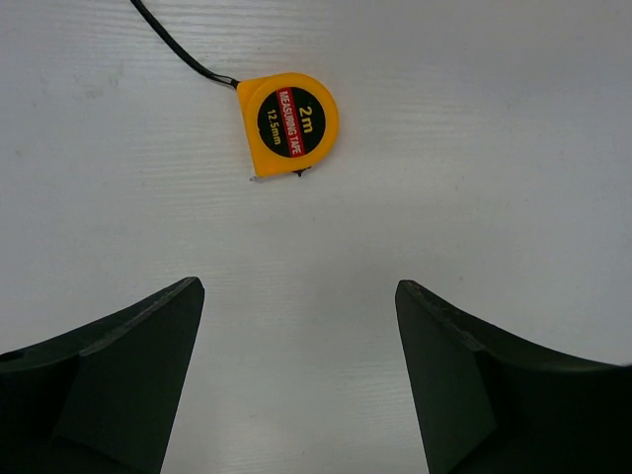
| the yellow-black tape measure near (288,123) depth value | 22.5 cm. |
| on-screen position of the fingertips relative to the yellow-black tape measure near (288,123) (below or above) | Below. |
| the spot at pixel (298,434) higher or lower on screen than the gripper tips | Lower. |
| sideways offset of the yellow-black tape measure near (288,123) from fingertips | Left: 0.9 cm. |
